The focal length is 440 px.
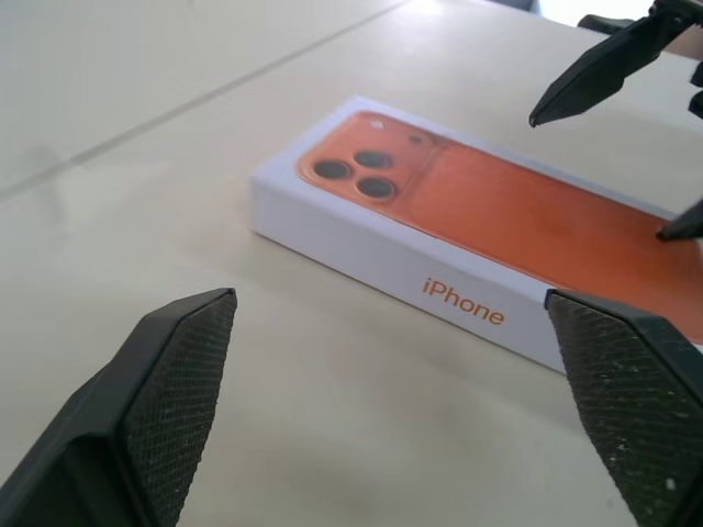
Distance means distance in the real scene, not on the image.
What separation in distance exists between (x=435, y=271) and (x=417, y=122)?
109 mm

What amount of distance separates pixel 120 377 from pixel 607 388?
3.18 inches

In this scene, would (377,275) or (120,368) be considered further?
(377,275)

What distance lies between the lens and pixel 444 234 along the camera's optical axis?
16.9 centimetres

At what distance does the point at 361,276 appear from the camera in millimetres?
184

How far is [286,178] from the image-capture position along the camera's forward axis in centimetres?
18.1

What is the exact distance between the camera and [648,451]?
0.066 meters

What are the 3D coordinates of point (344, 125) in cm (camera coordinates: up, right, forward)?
(7.1, -0.5, 21.9)

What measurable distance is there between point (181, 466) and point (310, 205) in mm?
120

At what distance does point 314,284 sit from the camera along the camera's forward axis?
18.4cm

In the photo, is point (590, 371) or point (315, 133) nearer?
point (590, 371)

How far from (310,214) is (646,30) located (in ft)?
0.574

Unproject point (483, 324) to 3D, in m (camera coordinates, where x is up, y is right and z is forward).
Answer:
(-0.023, 0.051, 0.168)

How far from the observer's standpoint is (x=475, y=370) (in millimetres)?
163

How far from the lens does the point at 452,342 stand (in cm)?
17.2

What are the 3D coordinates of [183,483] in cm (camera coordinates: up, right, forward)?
(-3.6, -2.8, 7.0)

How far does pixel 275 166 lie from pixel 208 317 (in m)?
0.114

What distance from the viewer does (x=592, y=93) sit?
20.7 cm

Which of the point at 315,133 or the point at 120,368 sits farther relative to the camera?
the point at 315,133

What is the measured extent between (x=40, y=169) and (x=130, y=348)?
7.78 inches

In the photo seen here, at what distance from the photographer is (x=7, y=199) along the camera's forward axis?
0.635ft
